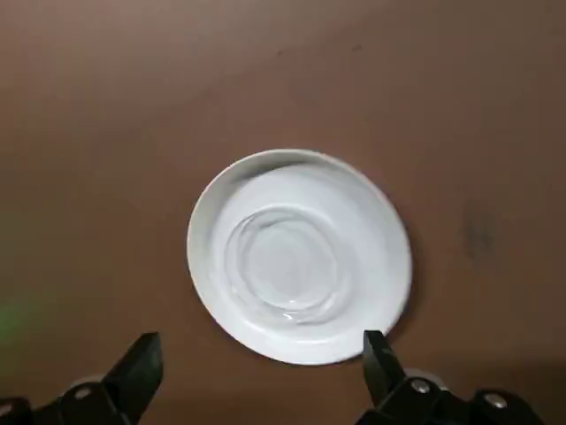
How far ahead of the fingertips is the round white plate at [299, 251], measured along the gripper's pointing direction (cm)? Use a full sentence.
Measured along the approach axis, the fingertips are short of the round white plate at [299, 251] by 12.9 centimeters.
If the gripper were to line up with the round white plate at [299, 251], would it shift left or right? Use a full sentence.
From the hand's current position, the round white plate at [299, 251] is to the right.
